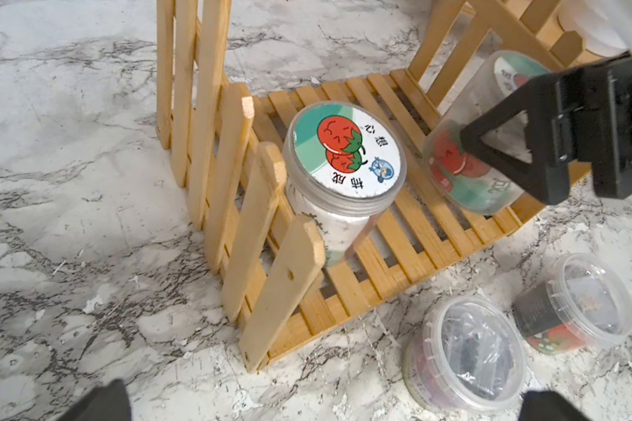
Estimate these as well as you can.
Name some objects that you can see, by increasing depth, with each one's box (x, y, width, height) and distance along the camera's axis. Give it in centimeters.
- clear plastic container: [283, 102, 124, 164], 26.8 cm
- clear plastic container: [402, 296, 125, 117], 27.5 cm
- clear plastic container: [422, 50, 125, 166], 31.8 cm

